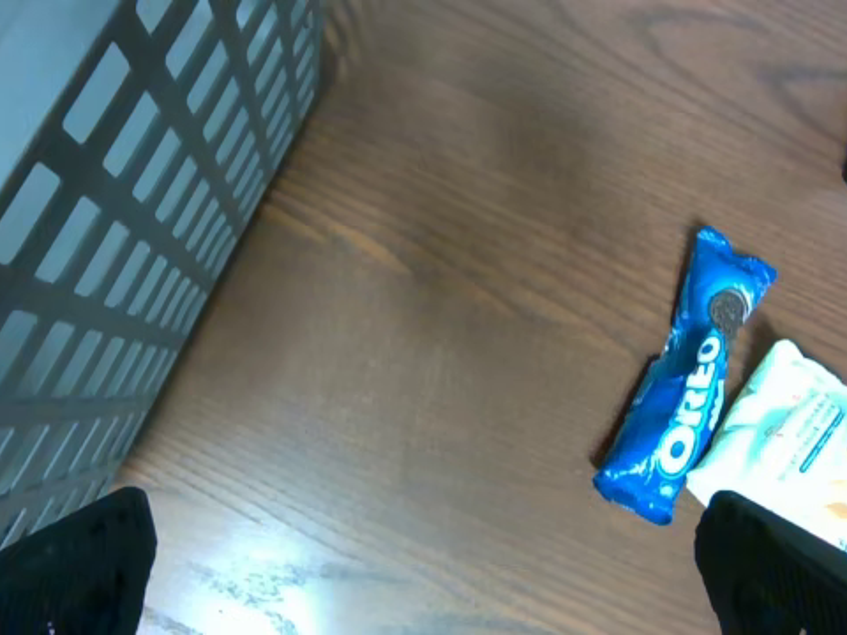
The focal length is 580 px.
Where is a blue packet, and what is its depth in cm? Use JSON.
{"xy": [674, 408], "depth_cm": 34.2}
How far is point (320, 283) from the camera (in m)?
0.380
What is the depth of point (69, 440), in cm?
23.9
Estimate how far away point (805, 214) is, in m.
0.415
